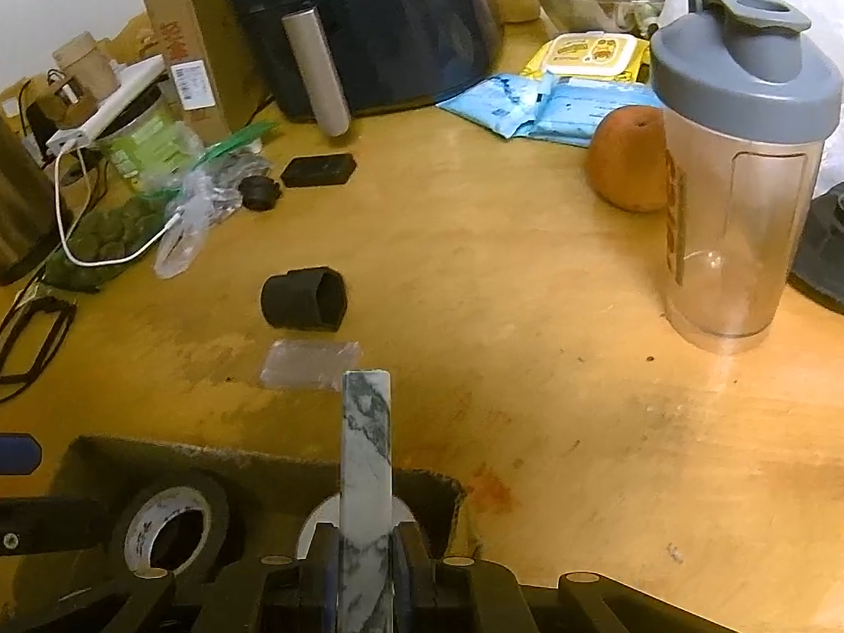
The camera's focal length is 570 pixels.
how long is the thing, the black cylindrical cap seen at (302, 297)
2 in.
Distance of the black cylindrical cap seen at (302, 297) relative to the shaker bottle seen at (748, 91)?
11 in.
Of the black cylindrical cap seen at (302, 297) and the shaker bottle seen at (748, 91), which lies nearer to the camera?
The shaker bottle.
